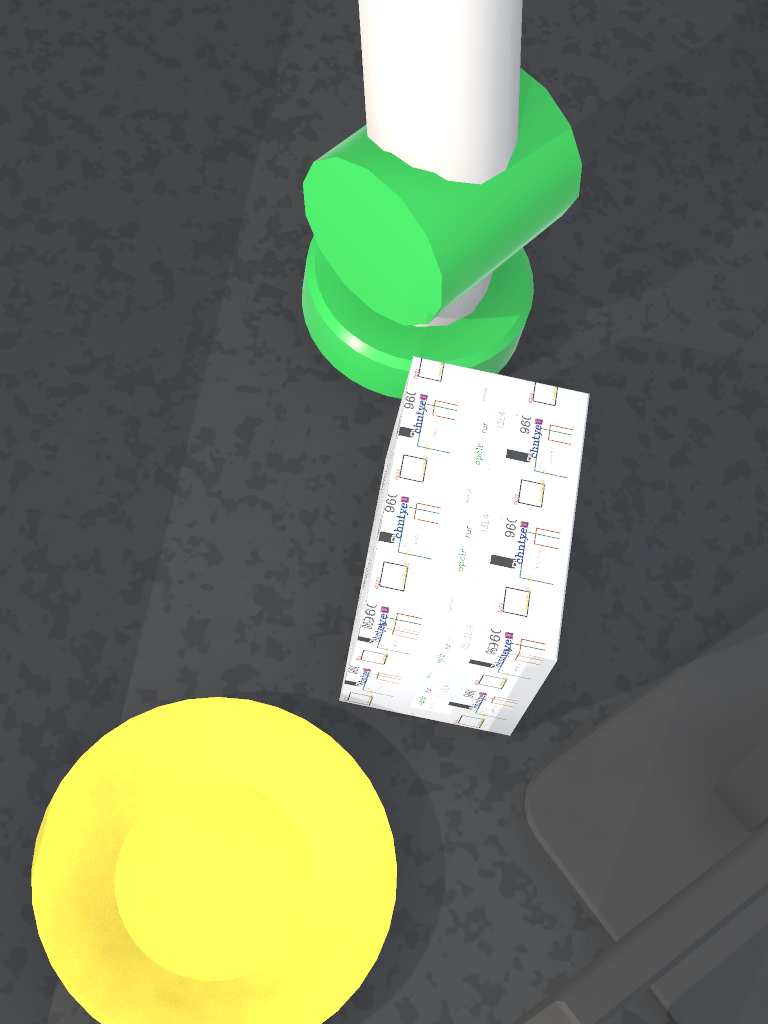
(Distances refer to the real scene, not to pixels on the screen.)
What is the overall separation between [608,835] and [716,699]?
0.089m

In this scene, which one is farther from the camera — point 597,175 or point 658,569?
point 597,175

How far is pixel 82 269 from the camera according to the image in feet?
2.638

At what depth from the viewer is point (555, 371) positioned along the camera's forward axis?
0.813 meters

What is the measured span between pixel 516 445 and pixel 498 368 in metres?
0.131

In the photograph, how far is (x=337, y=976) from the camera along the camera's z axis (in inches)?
25.26

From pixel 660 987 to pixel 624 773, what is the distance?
0.096 meters

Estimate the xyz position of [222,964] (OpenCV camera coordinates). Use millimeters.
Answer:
(-69, 192, 650)

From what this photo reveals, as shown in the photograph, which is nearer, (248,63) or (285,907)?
(285,907)

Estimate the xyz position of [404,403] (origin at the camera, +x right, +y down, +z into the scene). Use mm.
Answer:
(9, -48, 678)

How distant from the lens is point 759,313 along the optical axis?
2.783ft

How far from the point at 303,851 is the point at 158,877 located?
64 mm

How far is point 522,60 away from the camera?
911mm

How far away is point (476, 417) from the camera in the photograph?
67.8 centimetres

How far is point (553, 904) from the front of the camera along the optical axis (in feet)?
2.244

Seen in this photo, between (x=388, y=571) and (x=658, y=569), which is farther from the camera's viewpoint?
(x=658, y=569)

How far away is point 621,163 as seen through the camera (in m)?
0.885
